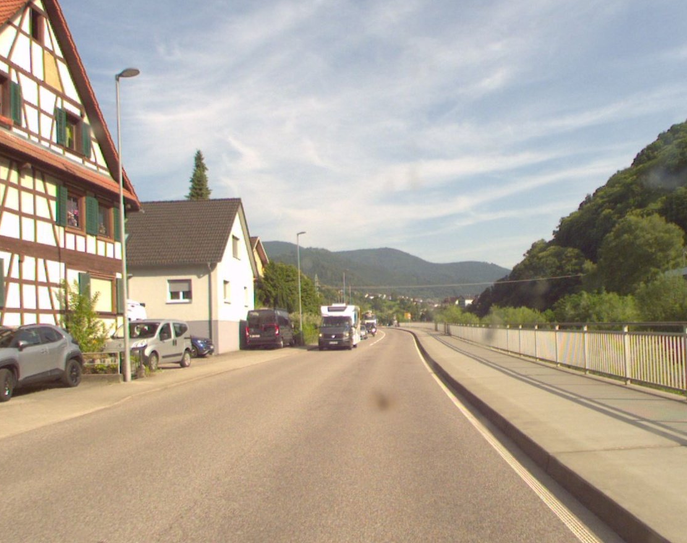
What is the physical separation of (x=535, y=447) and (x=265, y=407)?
19.7 feet

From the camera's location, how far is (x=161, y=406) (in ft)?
38.5

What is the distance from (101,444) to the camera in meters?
8.01

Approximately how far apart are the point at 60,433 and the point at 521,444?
6.65 metres

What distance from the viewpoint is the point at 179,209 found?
37.1 meters

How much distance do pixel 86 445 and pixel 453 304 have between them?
2152 inches

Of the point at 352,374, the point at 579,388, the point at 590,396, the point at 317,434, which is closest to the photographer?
the point at 317,434

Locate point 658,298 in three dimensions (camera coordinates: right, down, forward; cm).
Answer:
(3573, 308, 6617)

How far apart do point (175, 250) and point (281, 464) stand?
28.4 metres

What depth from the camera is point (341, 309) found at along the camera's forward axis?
38858mm

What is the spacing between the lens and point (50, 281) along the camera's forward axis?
58.3 feet

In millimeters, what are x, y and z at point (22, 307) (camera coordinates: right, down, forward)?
(-8579, 989, 16506)

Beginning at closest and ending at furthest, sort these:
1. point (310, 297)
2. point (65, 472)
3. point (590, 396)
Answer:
point (65, 472) → point (590, 396) → point (310, 297)

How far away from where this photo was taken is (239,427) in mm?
8890

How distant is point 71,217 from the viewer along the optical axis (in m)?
18.9

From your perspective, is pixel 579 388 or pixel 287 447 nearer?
pixel 287 447

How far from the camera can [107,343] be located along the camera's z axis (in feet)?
61.6

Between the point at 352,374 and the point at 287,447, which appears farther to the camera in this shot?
the point at 352,374

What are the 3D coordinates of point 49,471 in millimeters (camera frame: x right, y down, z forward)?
(-3168, 2144, 6475)

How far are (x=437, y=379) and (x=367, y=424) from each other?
25.4 ft

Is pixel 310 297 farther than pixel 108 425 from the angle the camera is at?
Yes

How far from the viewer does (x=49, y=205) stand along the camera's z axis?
18.0 m

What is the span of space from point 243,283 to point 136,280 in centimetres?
734
